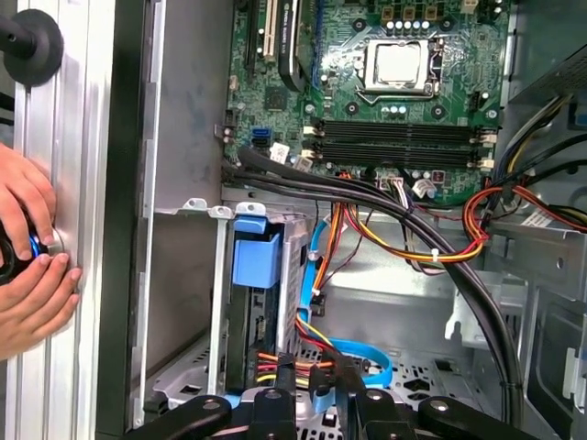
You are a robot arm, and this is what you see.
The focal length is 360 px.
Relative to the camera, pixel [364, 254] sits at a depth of 14 in.
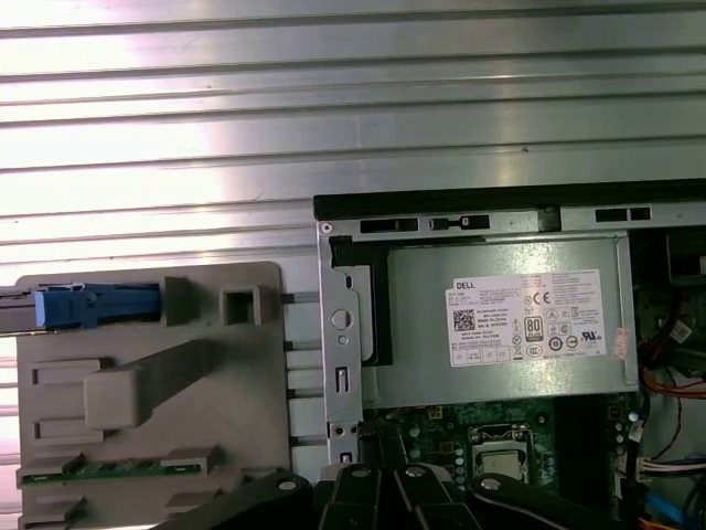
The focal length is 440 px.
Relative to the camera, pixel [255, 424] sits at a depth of 14 in.
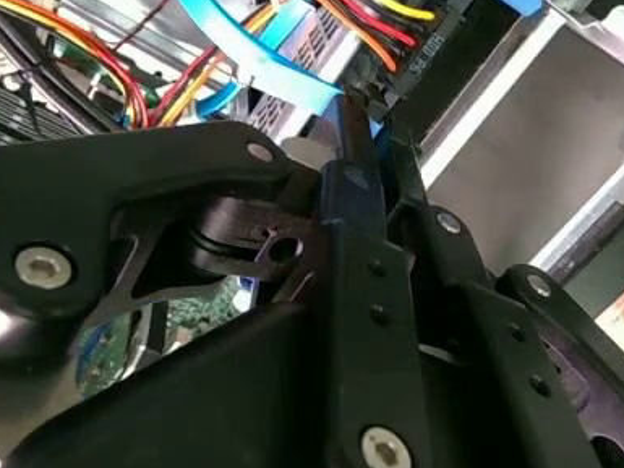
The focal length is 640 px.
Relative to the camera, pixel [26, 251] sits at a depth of 3 in.
